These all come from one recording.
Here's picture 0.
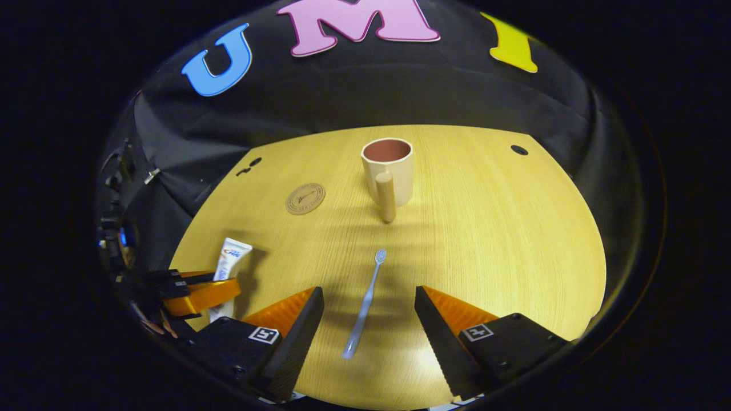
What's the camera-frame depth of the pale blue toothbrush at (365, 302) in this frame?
The distance between the lens and the pale blue toothbrush at (365, 302) is 212 mm.
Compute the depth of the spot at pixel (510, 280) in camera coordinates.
The spot at pixel (510, 280) appears at a camera distance of 182 mm.
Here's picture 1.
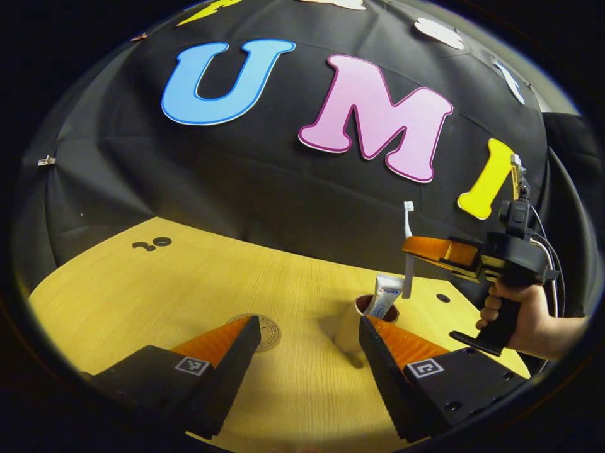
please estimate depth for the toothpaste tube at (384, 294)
Relative to the camera, the toothpaste tube at (384, 294) sits at a depth of 245 mm.
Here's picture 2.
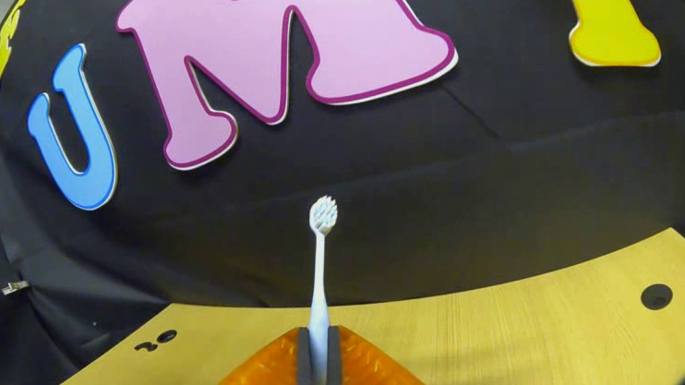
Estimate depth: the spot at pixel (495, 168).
The spot at pixel (495, 168) has a depth from the camera of 286 mm.
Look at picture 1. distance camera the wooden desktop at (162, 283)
The distance between the camera and the wooden desktop at (162, 283) comes out to 310 mm.
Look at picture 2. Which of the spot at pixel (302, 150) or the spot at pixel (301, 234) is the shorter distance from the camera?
Of the spot at pixel (302, 150) and the spot at pixel (301, 234), the camera is closer to the spot at pixel (302, 150).
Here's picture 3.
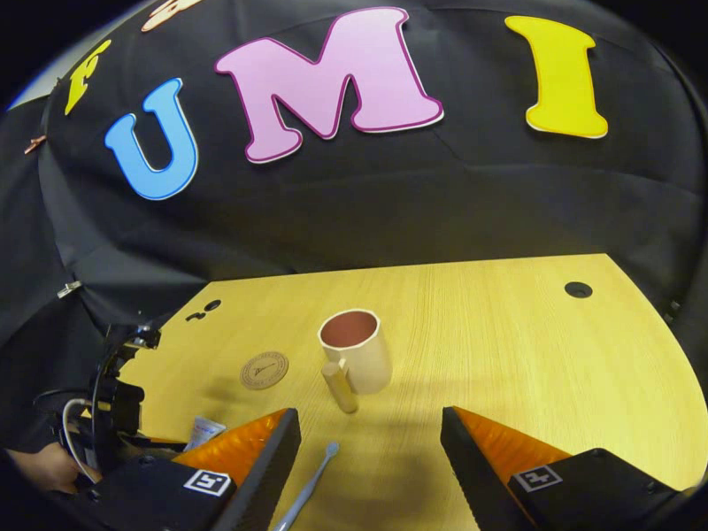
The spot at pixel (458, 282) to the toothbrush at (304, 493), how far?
As the crow flies, the spot at pixel (458, 282) to the toothbrush at (304, 493) is 469 mm.
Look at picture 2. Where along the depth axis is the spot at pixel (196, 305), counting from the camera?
Measured from the camera, the spot at pixel (196, 305) is 586 mm away.
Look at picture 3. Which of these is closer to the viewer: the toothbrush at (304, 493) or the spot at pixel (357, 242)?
The toothbrush at (304, 493) and the spot at pixel (357, 242) differ in depth, and the closer of them is the toothbrush at (304, 493).
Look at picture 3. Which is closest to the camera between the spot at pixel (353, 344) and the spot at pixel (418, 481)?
Measured from the camera, the closer of the spot at pixel (353, 344) and the spot at pixel (418, 481) is the spot at pixel (418, 481).
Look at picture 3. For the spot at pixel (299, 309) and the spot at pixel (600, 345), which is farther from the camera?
Between the spot at pixel (600, 345) and the spot at pixel (299, 309), the one that lies farther from the camera is the spot at pixel (299, 309).
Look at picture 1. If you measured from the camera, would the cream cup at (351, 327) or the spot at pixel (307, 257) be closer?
Of the cream cup at (351, 327) and the spot at pixel (307, 257), the camera is closer to the cream cup at (351, 327).
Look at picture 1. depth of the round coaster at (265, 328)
Relative to the camera, the round coaster at (265, 328) sits at a depth of 293 mm.
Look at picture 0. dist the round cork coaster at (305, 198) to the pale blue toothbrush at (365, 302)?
The Euclidean distance from the round cork coaster at (305, 198) to the pale blue toothbrush at (365, 302) measures 260 mm.
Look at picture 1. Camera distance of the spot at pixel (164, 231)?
Relative to the camera, the spot at pixel (164, 231) sits at a depth of 493 mm.
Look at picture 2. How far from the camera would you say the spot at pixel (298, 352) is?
The camera is separated from the spot at pixel (298, 352) by 107 mm.
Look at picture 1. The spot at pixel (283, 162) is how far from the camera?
The camera sees the spot at pixel (283, 162) at a depth of 463 mm.
